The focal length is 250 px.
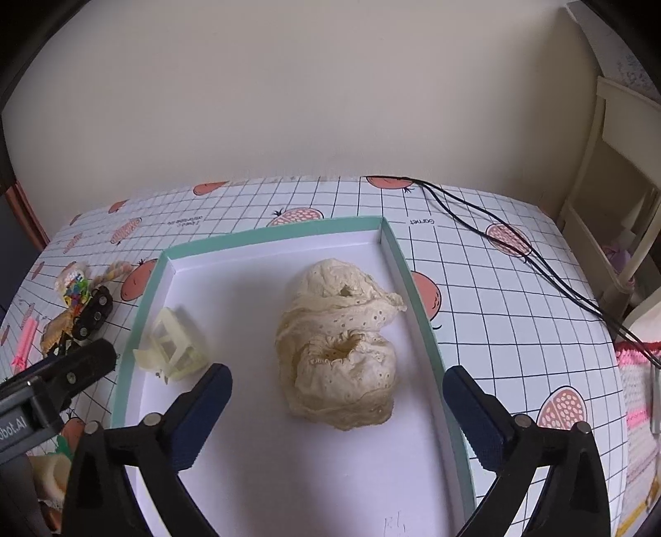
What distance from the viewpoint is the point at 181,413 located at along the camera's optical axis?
6.3 cm

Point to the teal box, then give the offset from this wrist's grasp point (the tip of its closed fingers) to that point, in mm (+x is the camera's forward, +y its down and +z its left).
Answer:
(429, 343), offset (22, -4, -59)

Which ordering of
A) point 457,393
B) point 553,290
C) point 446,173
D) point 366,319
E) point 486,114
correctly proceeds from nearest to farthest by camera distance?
point 457,393
point 366,319
point 553,290
point 486,114
point 446,173

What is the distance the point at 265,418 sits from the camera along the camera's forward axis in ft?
0.491

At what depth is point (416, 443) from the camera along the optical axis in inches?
5.28

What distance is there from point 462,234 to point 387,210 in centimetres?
9.3

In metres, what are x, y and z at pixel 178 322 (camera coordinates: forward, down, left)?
(0.164, 0.023, 0.117)

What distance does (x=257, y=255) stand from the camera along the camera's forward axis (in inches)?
9.57

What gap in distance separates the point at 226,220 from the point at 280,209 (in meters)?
0.073

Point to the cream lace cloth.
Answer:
[336, 351]

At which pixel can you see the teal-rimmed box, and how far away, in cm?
[417, 305], 17.0 cm

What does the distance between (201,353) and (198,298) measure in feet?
0.224

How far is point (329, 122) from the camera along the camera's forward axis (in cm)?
33.1

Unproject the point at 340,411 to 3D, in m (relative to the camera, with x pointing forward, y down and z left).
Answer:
(0.126, 0.065, -0.003)

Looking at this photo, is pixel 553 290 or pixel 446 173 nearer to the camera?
pixel 553 290

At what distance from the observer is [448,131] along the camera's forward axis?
306mm

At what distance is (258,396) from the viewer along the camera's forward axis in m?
0.159

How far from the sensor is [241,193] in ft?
1.117

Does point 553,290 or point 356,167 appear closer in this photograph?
point 553,290

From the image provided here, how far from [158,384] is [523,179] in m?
0.571
